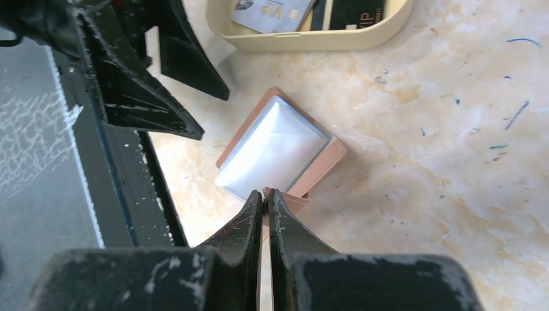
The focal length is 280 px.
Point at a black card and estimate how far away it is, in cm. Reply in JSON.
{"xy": [357, 14], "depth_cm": 24.7}
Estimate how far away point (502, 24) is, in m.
0.211
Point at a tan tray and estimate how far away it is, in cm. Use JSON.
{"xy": [330, 40], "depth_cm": 23.4}
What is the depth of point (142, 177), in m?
0.361
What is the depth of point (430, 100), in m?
0.228
